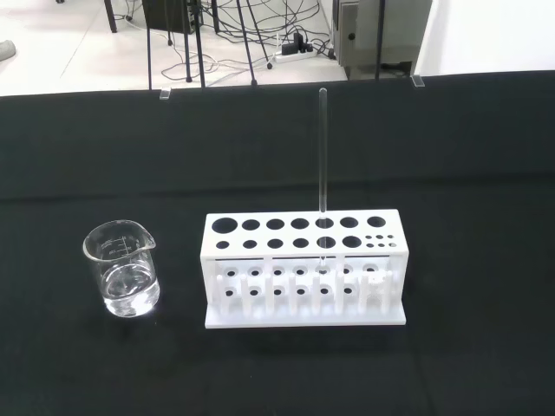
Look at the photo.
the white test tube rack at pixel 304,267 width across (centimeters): 13.2
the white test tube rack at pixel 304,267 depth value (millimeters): 607
